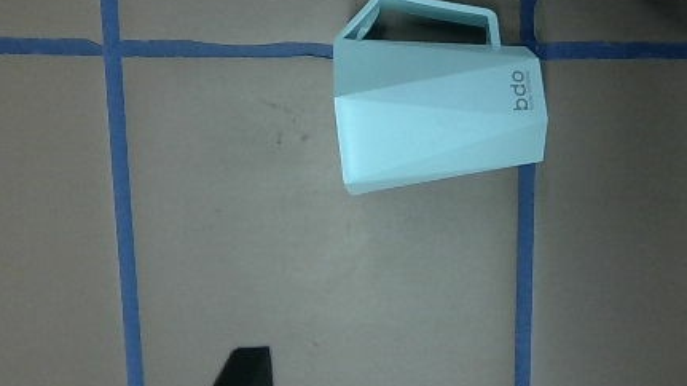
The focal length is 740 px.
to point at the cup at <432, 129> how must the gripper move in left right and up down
I'd say 1.6 cm left and 1.6 cm up.
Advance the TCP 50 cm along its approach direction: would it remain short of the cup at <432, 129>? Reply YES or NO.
NO
